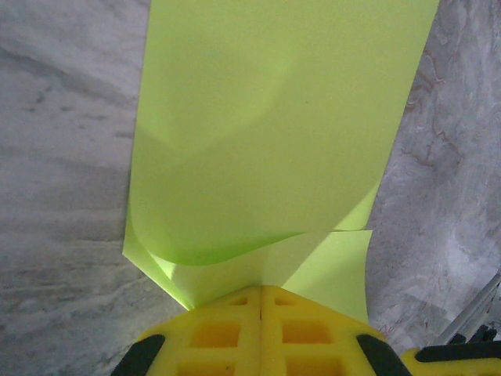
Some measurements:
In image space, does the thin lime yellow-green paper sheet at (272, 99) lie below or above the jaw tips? above
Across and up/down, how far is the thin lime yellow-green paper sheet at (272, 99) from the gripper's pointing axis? right 0.3 cm, up 5.9 cm
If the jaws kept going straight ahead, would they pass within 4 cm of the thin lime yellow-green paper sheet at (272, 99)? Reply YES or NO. NO
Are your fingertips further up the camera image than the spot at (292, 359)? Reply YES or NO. YES
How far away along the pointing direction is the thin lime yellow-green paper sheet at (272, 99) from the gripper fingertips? 0.6 cm
